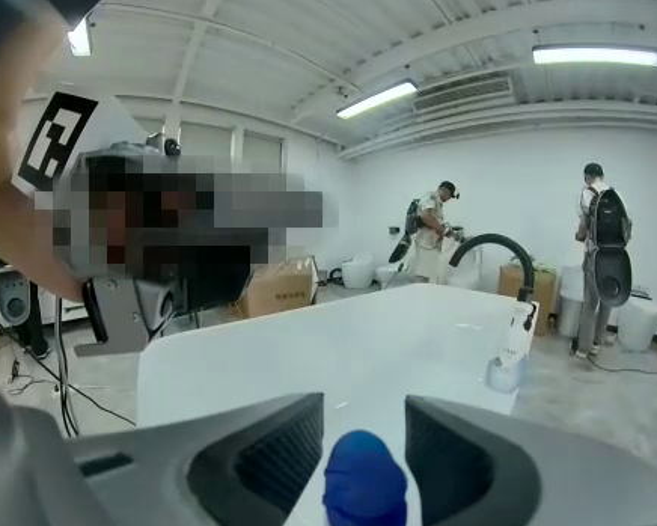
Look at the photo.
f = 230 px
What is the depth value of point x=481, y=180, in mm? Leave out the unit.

2576

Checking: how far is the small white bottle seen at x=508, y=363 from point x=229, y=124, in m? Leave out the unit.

3.868

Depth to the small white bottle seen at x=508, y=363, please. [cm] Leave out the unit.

26.0

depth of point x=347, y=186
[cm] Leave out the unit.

430.1

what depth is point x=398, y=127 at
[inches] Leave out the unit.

122.1

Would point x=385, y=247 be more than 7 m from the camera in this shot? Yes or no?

no

